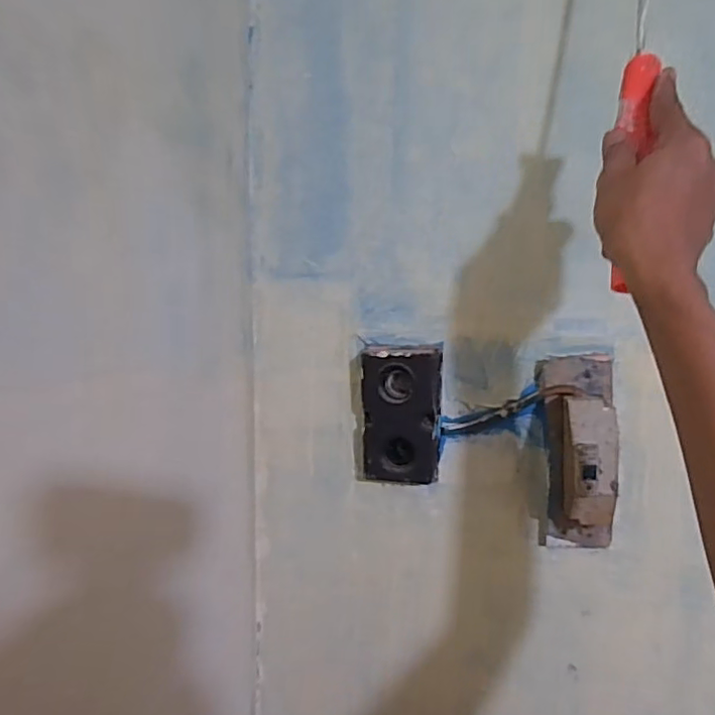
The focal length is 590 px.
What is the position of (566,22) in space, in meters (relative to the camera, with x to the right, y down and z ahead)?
(0.192, -0.302, 0.558)

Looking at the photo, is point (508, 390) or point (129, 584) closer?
point (129, 584)

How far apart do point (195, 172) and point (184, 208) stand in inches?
1.49

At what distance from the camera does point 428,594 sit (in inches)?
24.29

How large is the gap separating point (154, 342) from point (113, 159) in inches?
5.28

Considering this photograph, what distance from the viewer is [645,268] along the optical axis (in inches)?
13.21

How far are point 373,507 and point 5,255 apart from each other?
1.363ft

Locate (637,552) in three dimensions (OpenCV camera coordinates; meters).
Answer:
(0.281, 0.195, 0.556)

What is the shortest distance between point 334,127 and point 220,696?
0.59 meters

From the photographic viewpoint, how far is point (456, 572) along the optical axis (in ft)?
1.99

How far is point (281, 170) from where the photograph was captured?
2.107 ft

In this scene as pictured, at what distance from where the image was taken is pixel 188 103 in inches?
21.23

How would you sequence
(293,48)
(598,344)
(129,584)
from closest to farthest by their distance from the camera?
1. (129,584)
2. (598,344)
3. (293,48)

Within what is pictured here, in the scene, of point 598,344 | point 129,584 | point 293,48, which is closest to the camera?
point 129,584

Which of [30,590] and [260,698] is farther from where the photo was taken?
[260,698]

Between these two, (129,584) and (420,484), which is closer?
(129,584)

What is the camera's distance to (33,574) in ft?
1.23

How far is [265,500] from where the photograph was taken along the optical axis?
66.6 cm

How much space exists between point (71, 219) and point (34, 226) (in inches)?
1.21

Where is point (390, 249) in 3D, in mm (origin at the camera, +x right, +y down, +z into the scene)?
(36, -108, 615)

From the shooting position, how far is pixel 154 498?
484mm

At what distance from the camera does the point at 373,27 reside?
0.60 metres

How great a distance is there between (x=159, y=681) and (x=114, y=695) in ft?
0.20
